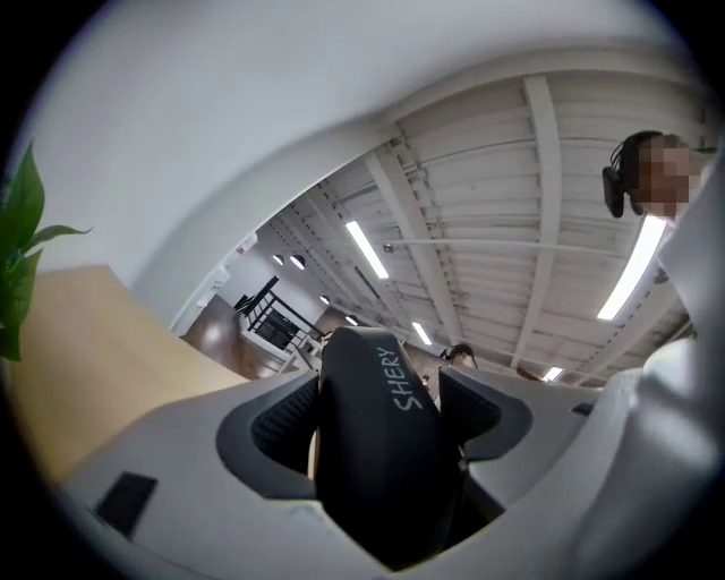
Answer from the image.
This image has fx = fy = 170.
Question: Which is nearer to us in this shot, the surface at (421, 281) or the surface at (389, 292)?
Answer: The closer one is the surface at (421, 281).

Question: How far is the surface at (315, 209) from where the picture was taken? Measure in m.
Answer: Somewhere near 3.08 meters.

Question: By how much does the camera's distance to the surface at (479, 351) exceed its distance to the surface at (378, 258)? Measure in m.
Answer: The surface at (479, 351) sits 1.08 meters further back.

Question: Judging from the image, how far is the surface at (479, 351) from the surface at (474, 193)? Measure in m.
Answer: About 3.97 meters.

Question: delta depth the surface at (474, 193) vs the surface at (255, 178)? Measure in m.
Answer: 0.69 meters, approximately.

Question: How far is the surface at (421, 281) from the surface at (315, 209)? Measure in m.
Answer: Looks like 2.52 meters.

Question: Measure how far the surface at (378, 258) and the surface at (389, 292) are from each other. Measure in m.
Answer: Close to 1.91 meters.

